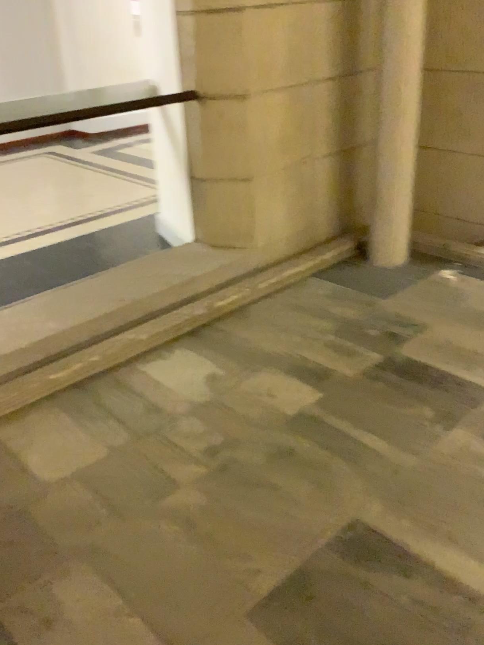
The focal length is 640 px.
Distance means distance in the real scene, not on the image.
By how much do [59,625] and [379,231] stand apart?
2.49 m

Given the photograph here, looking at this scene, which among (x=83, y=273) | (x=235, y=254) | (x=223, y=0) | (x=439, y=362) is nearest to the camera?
(x=439, y=362)

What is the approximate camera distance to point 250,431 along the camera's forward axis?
2246mm

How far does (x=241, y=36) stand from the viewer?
2.97 meters

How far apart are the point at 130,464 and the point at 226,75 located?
1.93m

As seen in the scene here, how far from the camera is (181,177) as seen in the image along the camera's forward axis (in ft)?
12.4

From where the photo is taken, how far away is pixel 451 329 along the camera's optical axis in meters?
2.79

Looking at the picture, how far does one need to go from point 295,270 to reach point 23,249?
1.81m

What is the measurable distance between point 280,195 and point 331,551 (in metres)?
2.11

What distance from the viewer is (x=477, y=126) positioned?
11.3 ft

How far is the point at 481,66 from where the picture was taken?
130 inches

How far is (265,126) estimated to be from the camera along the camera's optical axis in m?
3.18

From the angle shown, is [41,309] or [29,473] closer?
[29,473]

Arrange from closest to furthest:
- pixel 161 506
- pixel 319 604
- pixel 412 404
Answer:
pixel 319 604 → pixel 161 506 → pixel 412 404

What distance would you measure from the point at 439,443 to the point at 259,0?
84.6 inches

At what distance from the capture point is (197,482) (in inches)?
79.6

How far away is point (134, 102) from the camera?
3166 mm

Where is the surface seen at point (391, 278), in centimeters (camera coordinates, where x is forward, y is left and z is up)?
(330, -78, 23)

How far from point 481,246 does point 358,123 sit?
0.99m

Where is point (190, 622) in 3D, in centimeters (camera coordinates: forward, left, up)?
(158, 12, -73)

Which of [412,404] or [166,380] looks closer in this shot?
[412,404]

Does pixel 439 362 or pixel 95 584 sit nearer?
pixel 95 584

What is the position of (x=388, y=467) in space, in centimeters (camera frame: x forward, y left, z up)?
(204, -46, -46)
